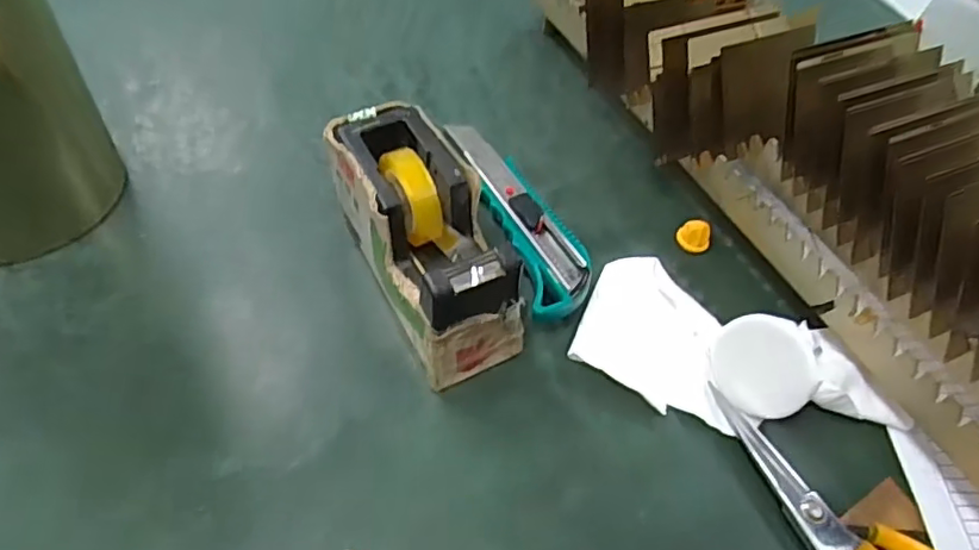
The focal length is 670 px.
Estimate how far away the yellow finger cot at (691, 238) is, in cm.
42.6
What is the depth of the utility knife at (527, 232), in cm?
42.1
